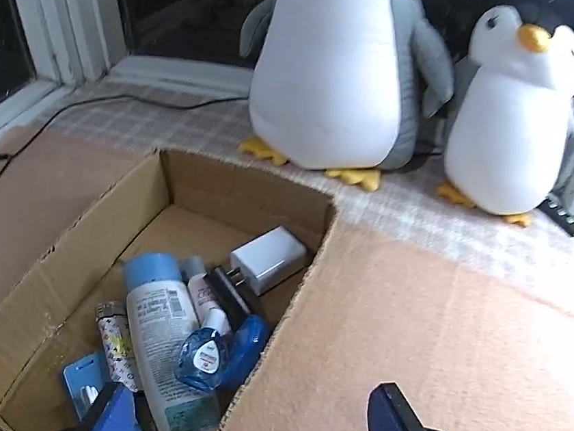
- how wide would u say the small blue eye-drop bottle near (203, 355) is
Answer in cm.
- 2.7 cm
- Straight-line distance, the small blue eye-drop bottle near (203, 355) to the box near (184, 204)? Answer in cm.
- 17.8 cm
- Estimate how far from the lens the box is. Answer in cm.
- 38.1 cm
